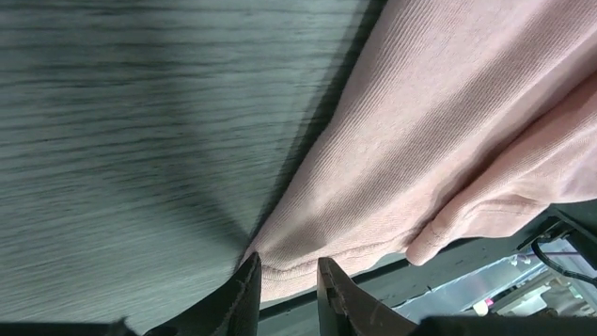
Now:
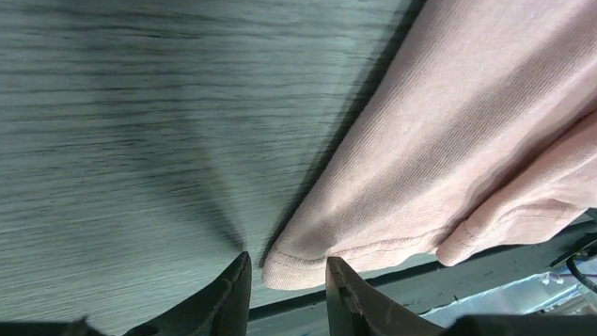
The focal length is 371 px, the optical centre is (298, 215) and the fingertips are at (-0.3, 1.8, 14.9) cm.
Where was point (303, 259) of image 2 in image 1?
[276, 269]
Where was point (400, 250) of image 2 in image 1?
[370, 256]
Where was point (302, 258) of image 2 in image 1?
[276, 269]
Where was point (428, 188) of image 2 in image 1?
[390, 201]
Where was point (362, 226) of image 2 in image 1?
[328, 239]
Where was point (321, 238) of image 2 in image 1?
[288, 252]
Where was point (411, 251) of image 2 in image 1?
[382, 254]
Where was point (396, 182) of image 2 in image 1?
[358, 195]
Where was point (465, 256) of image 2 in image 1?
[433, 255]
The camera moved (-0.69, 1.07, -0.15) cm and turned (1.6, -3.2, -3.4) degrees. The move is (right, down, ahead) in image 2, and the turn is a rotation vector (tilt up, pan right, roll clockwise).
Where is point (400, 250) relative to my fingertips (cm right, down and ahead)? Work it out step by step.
Match in image 1: (370, 256)
Lens distortion: small
With the camera's turn undone = (370, 256) rotated by (-1.6, 3.2, 3.4) degrees = (389, 272)
Shift in y = 272 - 250 = 22 px
Pixels from centre = 272 - 215 = 57 px
Depth = (focal length · move down - pixels from centre · move ahead) / shift = (371 · 1.07 - 57 · (-0.15)) / 22 = (396.97 - (-8.55)) / 22 = 405.52 / 22 = 18.4 cm
Right of the camera = (x - centre x) · depth / focal length = (400 - 298) · 18.4 / 371 = 5.1 cm
Down from the camera = (y - centre y) · depth / focal length = (250 - 215) · 18.4 / 371 = 1.7 cm
Offset = (right, down, depth) - fingertips = (5.1, 1.7, 18.4) - (-0.3, 1.8, 14.9) = (5.4, -0.1, 3.5) cm
If I closed now, would that point be between the fingertips? no
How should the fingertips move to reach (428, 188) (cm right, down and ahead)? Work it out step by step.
Match in image 1: (390, 201)
Lens distortion: small
With the camera's turn undone = (390, 201) rotated by (-1.6, 3.2, 3.4) degrees = (413, 217)
Shift in y = 217 - 188 = 29 px
Pixels from centre = 217 - 215 = 2 px
Depth = (focal length · move down - pixels from centre · move ahead) / shift = (371 · 1.07 - 2 · (-0.15)) / 29 = (396.97 - (-0.3)) / 29 = 397.27 / 29 = 13.7 cm
Right of the camera = (x - centre x) · depth / focal length = (428 - 298) · 13.7 / 371 = 4.8 cm
Down from the camera = (y - centre y) · depth / focal length = (188 - 215) · 13.7 / 371 = -1.0 cm
Offset = (right, down, depth) - fingertips = (4.8, -1.0, 13.7) - (-0.3, 1.8, 14.9) = (5.1, -2.8, -1.2) cm
If I closed now, would that point be between the fingertips? no
